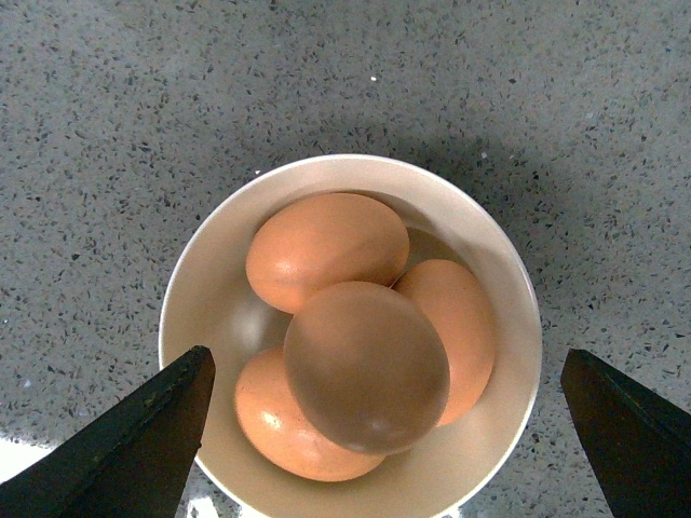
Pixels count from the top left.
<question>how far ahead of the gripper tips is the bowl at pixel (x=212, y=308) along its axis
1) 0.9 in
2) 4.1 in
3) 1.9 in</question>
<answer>3</answer>
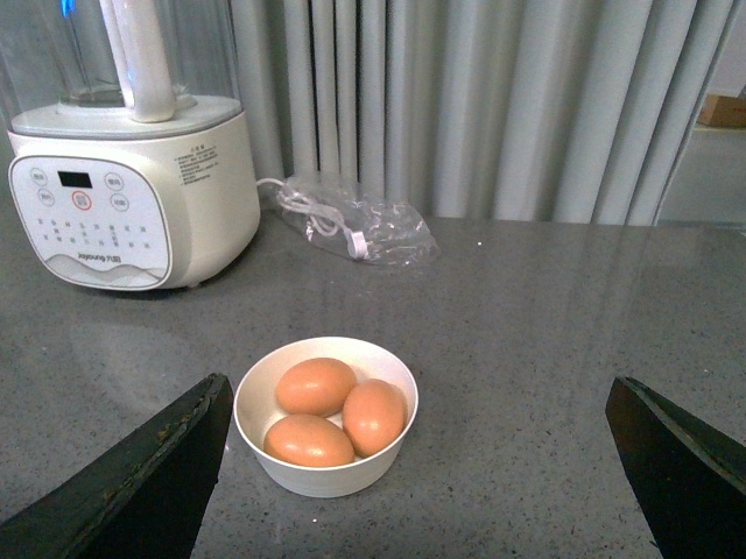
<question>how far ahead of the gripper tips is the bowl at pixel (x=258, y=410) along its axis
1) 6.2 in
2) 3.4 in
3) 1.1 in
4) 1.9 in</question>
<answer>1</answer>
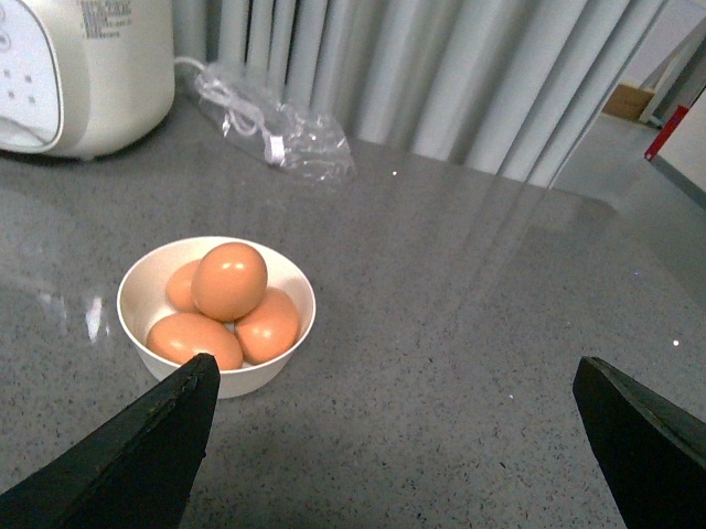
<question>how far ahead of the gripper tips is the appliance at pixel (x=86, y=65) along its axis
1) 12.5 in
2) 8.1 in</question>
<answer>1</answer>
